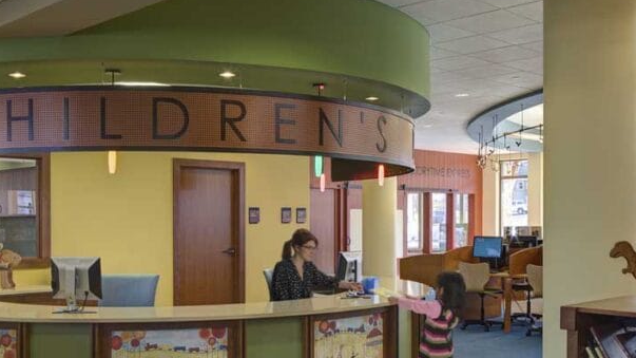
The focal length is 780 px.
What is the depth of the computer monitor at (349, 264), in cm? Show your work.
Edge pixels: (348, 251), (348, 281)
Physical span: about 29.1 cm
Span in the image = 281 - 251 = 30 px
Depth = focal length * physical span / span in the image = 780 * 29.1 / 30 = 756.6 cm
